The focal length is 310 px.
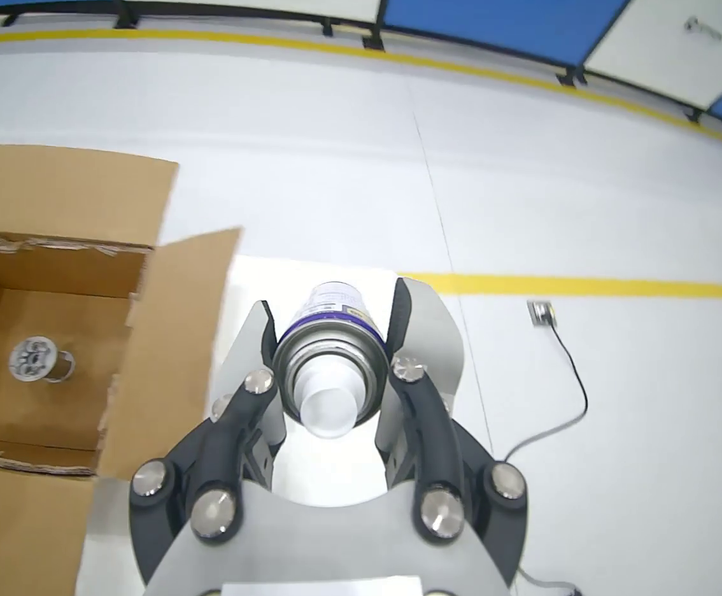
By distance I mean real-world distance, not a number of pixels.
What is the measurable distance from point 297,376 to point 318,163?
4.726 feet

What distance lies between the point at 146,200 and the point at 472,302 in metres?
1.172

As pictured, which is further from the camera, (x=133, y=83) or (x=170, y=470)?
(x=133, y=83)

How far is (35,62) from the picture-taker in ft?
4.253

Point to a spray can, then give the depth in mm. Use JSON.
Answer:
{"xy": [332, 361], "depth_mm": 100}

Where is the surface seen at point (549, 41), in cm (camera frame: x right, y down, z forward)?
(125.6, -168.7, 193.8)

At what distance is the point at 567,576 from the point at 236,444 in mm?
1396

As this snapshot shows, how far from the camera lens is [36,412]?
1.167ft

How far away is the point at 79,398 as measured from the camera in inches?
14.67

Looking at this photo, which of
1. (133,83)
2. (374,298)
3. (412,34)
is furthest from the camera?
(412,34)

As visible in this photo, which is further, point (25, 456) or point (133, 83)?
point (133, 83)

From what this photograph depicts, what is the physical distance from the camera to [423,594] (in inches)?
1.87

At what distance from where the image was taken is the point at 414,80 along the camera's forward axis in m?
1.799

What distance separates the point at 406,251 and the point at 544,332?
0.647 metres

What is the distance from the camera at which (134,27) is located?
1518 millimetres

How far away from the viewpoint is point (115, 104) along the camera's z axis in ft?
4.256

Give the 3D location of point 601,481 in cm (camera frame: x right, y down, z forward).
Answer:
(85.1, 65.4, 109.7)

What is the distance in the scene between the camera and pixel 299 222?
1240mm
